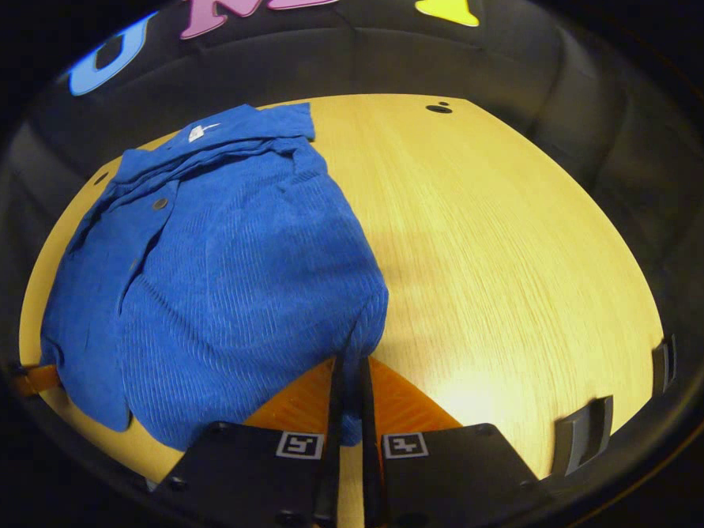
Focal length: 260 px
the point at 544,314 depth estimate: 15.0 centimetres.
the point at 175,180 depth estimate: 24.3 centimetres.
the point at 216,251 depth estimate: 17.9 centimetres.
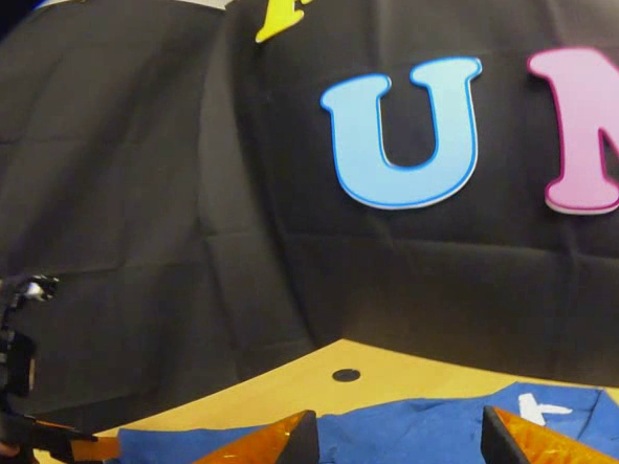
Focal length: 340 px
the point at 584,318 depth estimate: 36.1 centimetres.
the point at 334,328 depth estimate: 76.7 centimetres.
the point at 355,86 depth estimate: 60.7 centimetres.
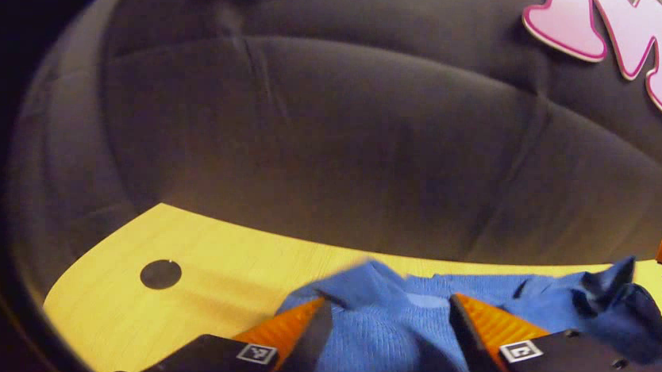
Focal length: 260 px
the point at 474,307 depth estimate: 9.9 centimetres.
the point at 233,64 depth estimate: 19.4 centimetres.
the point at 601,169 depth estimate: 16.2 centimetres.
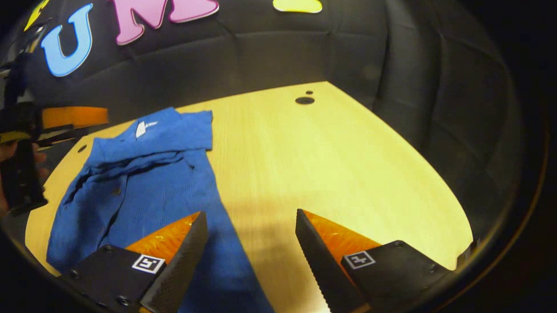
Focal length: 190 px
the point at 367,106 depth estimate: 75.7 centimetres.
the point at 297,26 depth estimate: 42.3 centimetres.
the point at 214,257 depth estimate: 16.6 centimetres.
